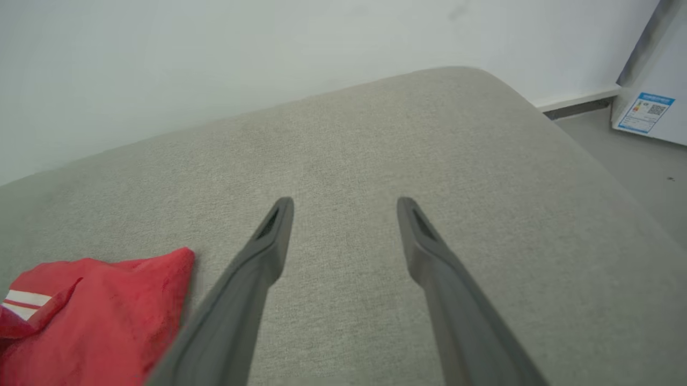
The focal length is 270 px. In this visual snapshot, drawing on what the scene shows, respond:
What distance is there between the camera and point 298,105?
1.435 feet

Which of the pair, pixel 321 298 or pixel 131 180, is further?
pixel 131 180

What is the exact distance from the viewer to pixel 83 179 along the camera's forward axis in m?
0.41

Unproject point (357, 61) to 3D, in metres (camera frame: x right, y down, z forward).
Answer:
(0.032, -0.286, 0.581)

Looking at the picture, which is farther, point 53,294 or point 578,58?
point 578,58

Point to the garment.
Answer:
(96, 317)

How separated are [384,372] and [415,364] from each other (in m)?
0.02

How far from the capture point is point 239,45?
0.53 m

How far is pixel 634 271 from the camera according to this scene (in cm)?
19.5

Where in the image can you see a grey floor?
[639, 156]

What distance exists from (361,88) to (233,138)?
0.22 meters

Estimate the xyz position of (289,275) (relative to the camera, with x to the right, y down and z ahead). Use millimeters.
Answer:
(-47, 74, 232)

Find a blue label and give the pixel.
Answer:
[644, 111]

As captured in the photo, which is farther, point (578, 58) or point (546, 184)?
point (578, 58)

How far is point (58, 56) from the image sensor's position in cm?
49.0

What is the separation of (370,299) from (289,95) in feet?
1.74

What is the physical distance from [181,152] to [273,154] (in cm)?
16.4

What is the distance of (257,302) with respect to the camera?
70 millimetres

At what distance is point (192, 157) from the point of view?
379 millimetres

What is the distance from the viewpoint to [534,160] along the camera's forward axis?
0.905 ft
